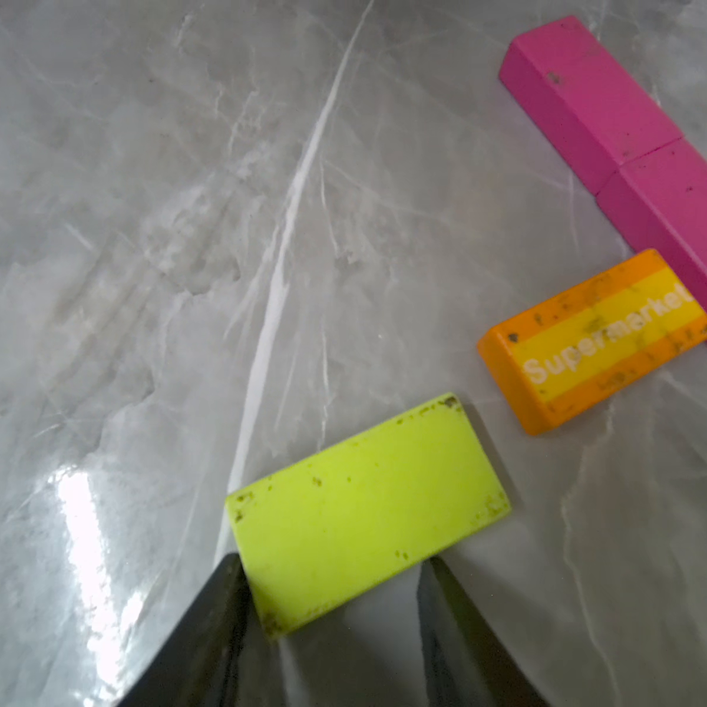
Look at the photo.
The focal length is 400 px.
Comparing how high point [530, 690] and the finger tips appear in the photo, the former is lower.
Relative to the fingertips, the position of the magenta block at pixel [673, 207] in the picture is higher.
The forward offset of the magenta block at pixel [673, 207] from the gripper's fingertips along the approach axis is 6.5 centimeters.
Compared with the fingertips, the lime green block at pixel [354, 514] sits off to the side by 0.4 centimeters right.
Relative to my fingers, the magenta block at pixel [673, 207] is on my right.
